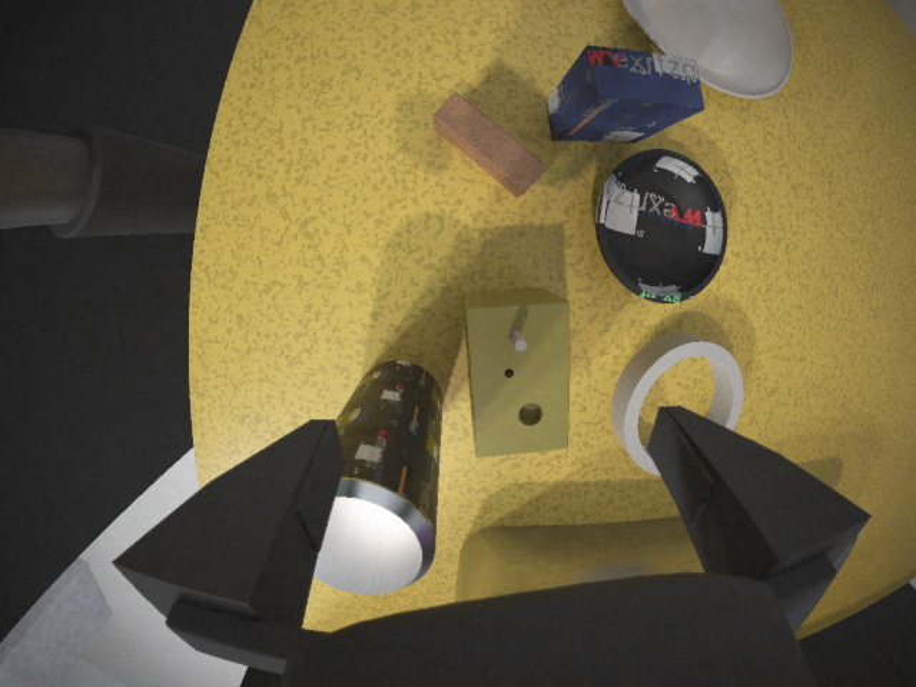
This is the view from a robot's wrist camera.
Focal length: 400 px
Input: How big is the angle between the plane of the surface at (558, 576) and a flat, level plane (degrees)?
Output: roughly 90°
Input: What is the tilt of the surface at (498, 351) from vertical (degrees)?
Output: roughly 90°
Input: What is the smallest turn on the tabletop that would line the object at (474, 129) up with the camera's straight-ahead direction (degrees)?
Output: roughly 46°
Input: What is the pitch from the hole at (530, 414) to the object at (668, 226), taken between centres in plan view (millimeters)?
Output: roughly 126 mm
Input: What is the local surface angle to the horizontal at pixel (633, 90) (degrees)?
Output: roughly 2°
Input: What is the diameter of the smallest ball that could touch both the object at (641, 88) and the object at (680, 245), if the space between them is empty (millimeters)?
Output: roughly 8 mm
